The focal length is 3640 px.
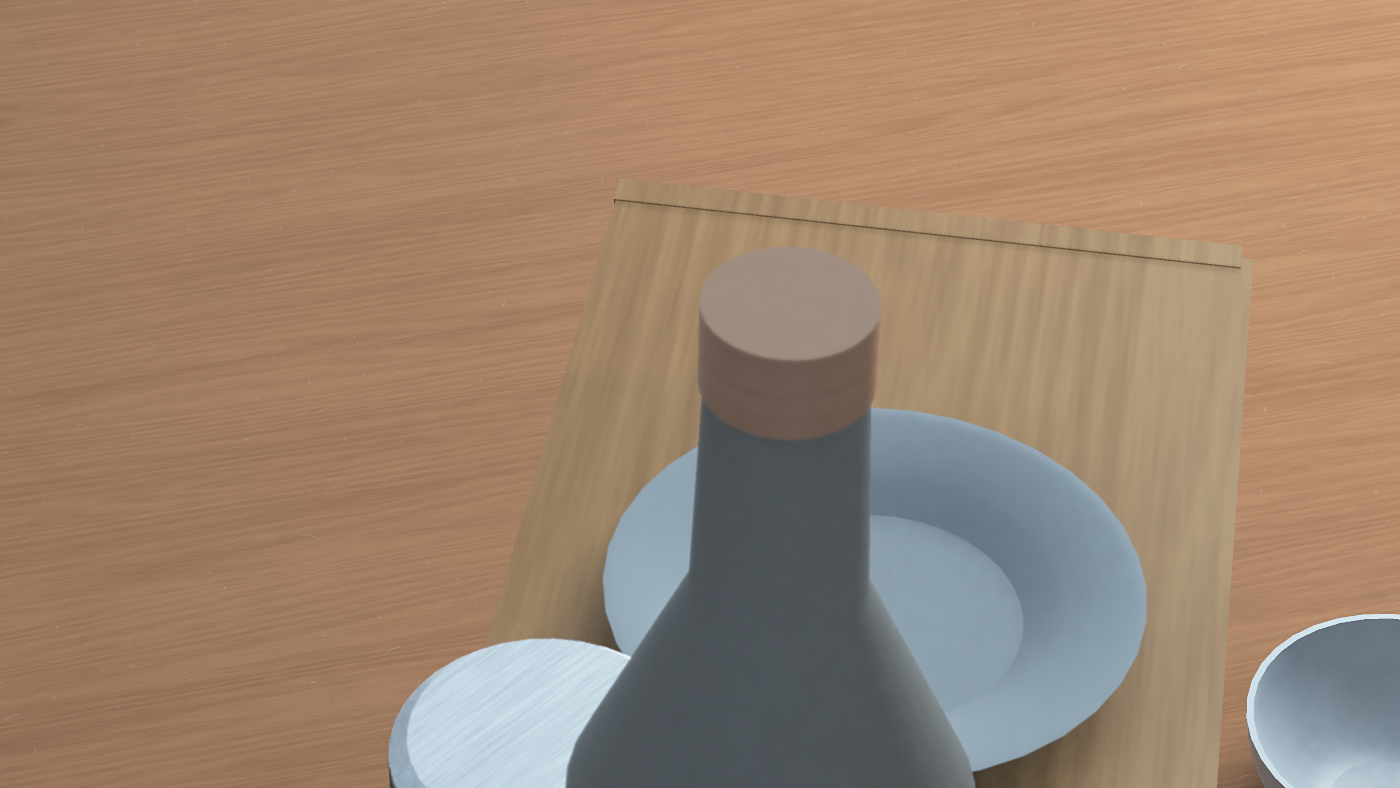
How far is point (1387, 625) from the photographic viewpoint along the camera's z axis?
1627mm

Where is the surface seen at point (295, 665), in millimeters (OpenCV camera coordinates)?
(-186, 125, 1669)

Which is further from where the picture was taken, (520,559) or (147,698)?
(147,698)

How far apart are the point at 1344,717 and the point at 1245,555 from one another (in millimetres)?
126

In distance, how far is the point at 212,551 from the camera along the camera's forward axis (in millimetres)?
1727

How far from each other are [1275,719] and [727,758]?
101.3cm

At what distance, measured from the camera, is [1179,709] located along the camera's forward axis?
37.51 inches

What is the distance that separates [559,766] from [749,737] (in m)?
0.138

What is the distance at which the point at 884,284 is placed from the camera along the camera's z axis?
1088 millimetres

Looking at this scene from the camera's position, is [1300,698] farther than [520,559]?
Yes

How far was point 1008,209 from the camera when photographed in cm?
194.3

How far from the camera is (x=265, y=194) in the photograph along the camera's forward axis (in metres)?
1.942

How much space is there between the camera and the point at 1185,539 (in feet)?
3.291

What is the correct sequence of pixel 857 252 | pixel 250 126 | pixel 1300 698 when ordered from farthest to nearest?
pixel 250 126
pixel 1300 698
pixel 857 252

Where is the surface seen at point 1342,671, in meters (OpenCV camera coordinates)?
(0.288, 0.125, 1.633)

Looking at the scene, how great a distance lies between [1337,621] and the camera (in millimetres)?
1623

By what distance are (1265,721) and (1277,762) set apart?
0.74 inches

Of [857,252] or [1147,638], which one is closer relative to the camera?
[1147,638]

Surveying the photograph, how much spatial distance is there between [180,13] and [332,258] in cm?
24.7

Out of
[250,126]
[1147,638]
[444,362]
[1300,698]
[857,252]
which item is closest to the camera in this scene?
[1147,638]

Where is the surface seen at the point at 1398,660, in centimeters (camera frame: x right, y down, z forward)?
(31.4, 12.0, 163.4)

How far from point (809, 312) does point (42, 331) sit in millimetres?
1303

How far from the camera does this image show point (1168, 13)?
2.087 meters
